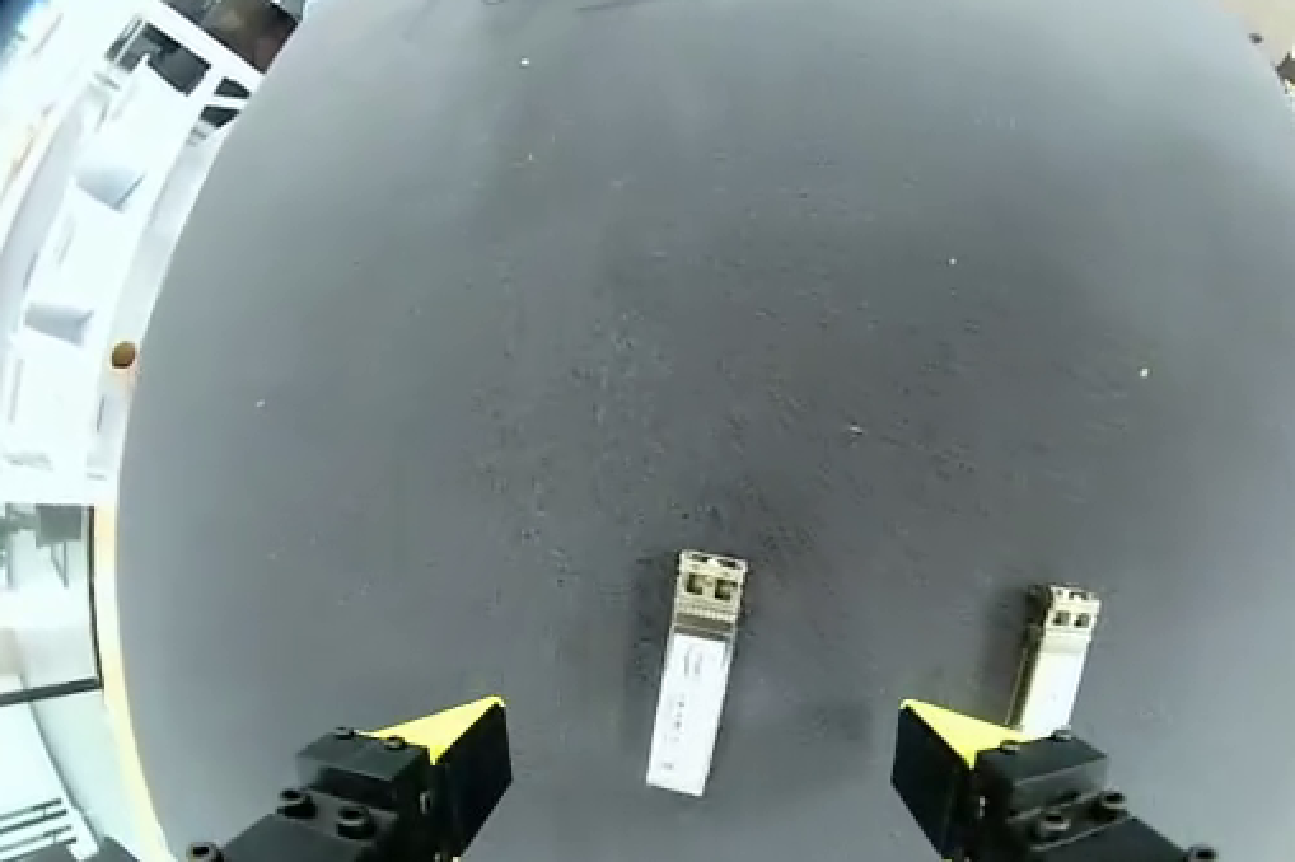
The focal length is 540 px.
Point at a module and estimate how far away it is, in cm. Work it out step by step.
Pixel: (695, 636)
Endpoints: (661, 668), (729, 678)
Apparent size = sqrt((729 - 661)^2 + (678 - 668)^2) = 69 px
Real size: about 1.5 cm
Distance from the camera = focal length * real size / apparent size = 540 * 1.5 / 69 = 11.7 cm
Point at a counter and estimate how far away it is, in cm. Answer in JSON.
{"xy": [879, 273], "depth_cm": 12.0}
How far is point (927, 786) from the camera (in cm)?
8.4
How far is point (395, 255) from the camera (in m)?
0.144
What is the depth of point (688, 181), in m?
0.128
